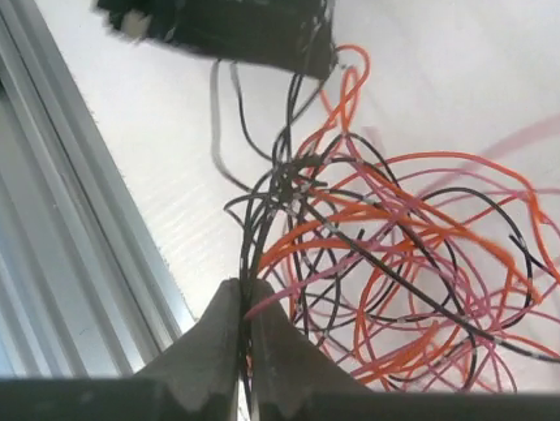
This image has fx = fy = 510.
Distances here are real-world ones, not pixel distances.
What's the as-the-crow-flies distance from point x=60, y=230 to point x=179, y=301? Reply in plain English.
In the real scene, point x=60, y=230 and point x=179, y=301 are separated by 9.7 cm, point to point.
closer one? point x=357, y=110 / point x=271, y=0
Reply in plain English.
Looking at point x=357, y=110 and point x=271, y=0, what sits nearer the lens is point x=271, y=0.
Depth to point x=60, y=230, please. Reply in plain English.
From the lens, point x=60, y=230 is about 32.5 cm away.
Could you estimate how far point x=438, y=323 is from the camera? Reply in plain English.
Relative to the camera, point x=438, y=323 sits at a depth of 25.8 cm.
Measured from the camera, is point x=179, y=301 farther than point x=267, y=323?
yes
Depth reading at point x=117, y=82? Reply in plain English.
The camera sees point x=117, y=82 at a depth of 33.2 cm.
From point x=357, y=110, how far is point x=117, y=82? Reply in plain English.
The segment joining point x=357, y=110 and point x=117, y=82 has a length of 15.7 cm.
